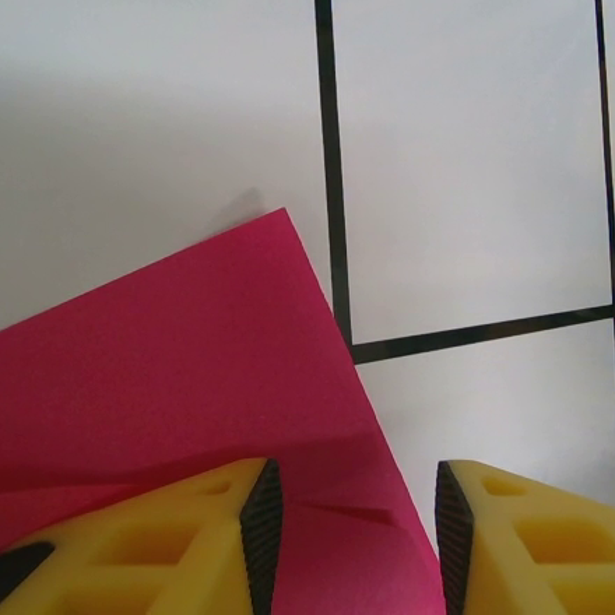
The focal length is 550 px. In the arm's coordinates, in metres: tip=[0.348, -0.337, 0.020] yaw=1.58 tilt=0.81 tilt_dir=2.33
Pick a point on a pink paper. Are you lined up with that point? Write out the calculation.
Pink paper: at (201, 362)
Where the gripper would land if it went straight down: (321, 469)
Offset right in the image ≈ -0.023 m
Offset up in the image ≈ 0.021 m
Image right, in the arm's axes = (cos(yaw), sin(yaw)) = (cos(1.58), sin(1.58)) = (-0.009, 1.000)
Image up, in the arm's axes = (-sin(yaw), cos(yaw)) = (-1.000, -0.009)
Move = offset right · image right + offset up · image up = -0.023 · (-0.009, 1.000) + 0.021 · (-1.000, -0.009) = (-0.021, -0.023) m
New position = tip + move = (0.348, -0.337) + (-0.021, -0.023) = (0.327, -0.360) m
Length of the move = √((-0.021)² + (-0.023)²) = 0.031 m
Lined up (within 0.02 m)? 0.031 ≥ 0.02, so no
